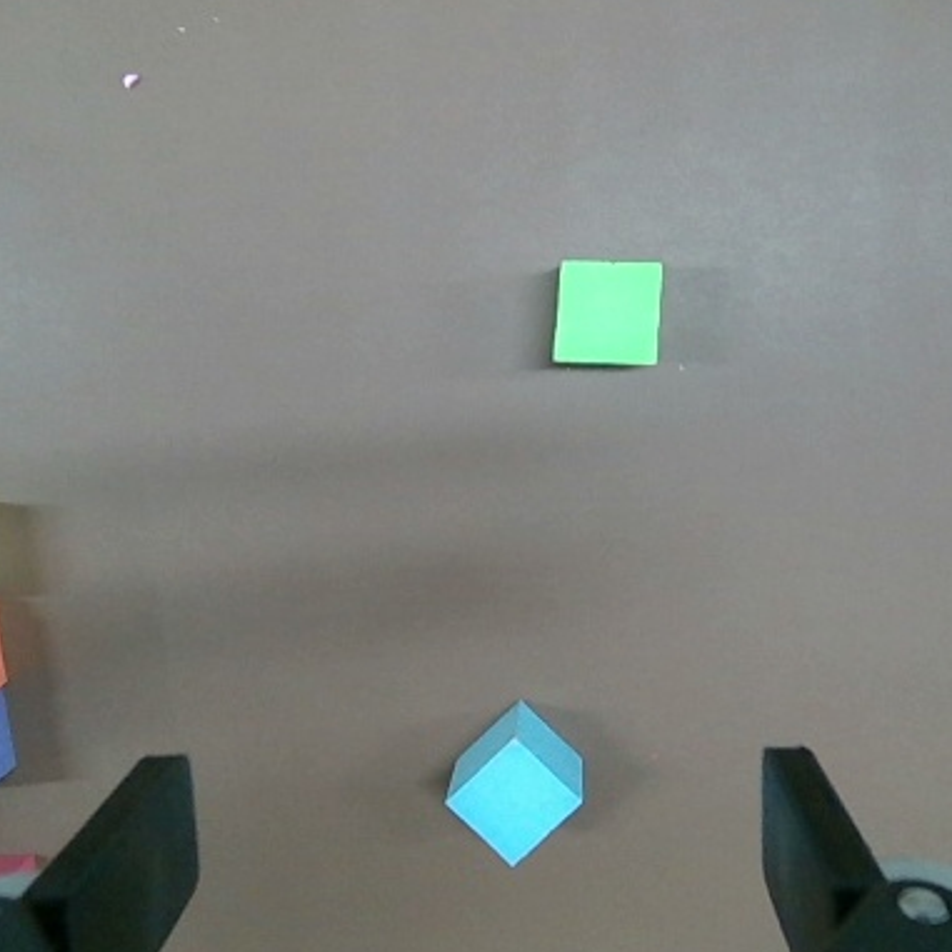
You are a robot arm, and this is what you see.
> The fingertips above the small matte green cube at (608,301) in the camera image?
no
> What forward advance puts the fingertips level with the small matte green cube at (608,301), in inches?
15.8 inches
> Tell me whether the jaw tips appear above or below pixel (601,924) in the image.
above
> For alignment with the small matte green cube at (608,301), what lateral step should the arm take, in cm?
right: 5.1 centimetres
